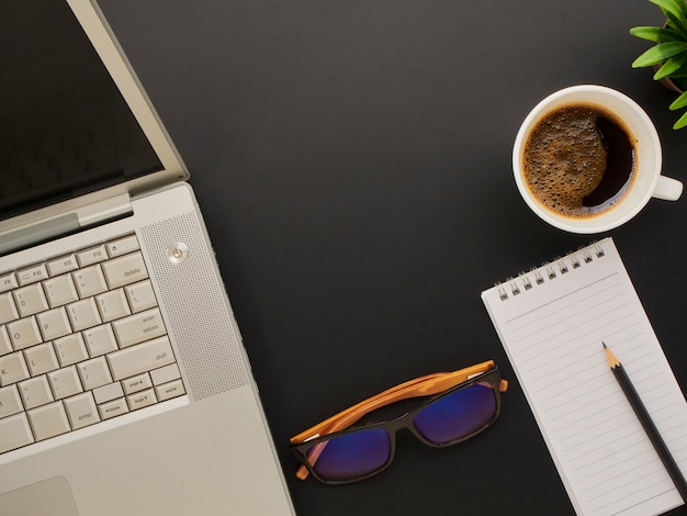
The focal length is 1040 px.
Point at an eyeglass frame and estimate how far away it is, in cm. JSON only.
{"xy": [402, 422], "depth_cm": 66.2}
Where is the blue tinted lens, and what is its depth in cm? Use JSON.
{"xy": [457, 414], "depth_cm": 66.7}
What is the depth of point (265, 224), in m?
0.672
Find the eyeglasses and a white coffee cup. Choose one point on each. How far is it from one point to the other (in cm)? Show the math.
Eyeglasses: pixel (425, 422), depth ≈ 66.6 cm
White coffee cup: pixel (642, 157), depth ≈ 62.9 cm
Offset in the image plane ≈ 20.9 cm
Depth offset = 66.6 - 62.9 = 3.7 cm
Straight-line distance = √(offset in the image plane² + depth offset²) = √(20.9² + 3.7²) = 21.2 cm
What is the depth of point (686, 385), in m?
0.669
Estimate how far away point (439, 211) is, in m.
0.671
